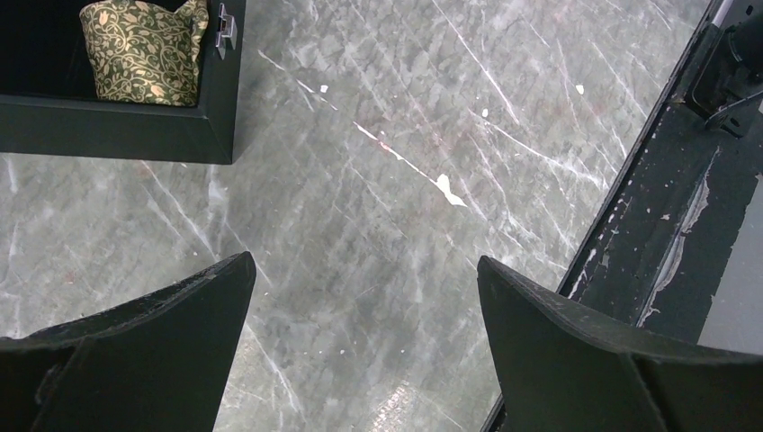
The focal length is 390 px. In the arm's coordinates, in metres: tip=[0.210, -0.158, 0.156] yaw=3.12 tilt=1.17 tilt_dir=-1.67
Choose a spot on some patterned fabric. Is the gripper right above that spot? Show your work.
Patterned fabric: at (141, 38)
Going straight down, the gripper lands at: (339, 294)
Offset right in the image ≈ -0.125 m
Offset up in the image ≈ 0.136 m
Image right, in the arm's axes = (cos(yaw), sin(yaw)) = (cos(3.12), sin(3.12)) = (-1.000, 0.022)
Image up, in the arm's axes = (-sin(yaw), cos(yaw)) = (-0.022, -1.000)
Move = offset right × image right + offset up × image up = -0.125 × (-1.000, 0.022) + 0.136 × (-0.022, -1.000) = (0.122, -0.139) m
Target = tip + move = (0.210, -0.158) + (0.122, -0.139) = (0.332, -0.297) m
Distance to move = √(0.122² + (-0.139)²) = 0.185 m
Lined up (within 0.02 m)? 0.185 ≥ 0.02, so no
